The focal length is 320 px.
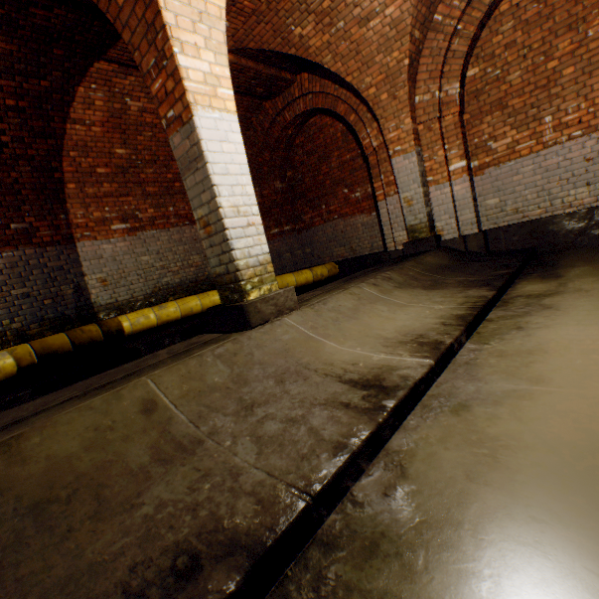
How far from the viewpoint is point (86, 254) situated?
6.28 m

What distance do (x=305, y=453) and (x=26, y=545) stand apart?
1081 millimetres

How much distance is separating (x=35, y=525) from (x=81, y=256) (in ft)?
20.4

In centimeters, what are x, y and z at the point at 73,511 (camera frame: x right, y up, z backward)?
(-91, -85, -127)

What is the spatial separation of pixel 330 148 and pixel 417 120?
262cm

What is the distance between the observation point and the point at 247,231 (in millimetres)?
2909

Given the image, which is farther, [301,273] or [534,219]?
[301,273]

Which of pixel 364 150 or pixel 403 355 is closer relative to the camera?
pixel 403 355

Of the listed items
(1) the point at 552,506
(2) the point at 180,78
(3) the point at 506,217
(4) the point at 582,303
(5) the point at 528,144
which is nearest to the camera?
(1) the point at 552,506

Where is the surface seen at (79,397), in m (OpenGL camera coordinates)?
(-1.36, -0.61, -1.96)

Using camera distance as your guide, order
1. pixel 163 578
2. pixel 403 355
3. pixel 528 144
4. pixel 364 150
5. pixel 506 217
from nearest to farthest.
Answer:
pixel 163 578, pixel 403 355, pixel 528 144, pixel 506 217, pixel 364 150

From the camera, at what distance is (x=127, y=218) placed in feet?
22.5

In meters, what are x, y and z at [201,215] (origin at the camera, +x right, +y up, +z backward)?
(-0.90, 0.77, -2.92)

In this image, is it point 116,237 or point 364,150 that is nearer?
point 116,237

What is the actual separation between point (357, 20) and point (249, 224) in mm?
4531

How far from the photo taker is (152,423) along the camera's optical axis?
5.62ft

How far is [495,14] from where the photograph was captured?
5112 millimetres

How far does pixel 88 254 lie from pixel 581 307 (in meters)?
7.54

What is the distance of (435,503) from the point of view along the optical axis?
1157 mm

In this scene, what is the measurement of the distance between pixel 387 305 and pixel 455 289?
38.4 inches

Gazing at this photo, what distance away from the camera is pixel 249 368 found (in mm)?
2219

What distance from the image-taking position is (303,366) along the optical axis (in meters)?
2.27

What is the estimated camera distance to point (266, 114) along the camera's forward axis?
8.05 meters
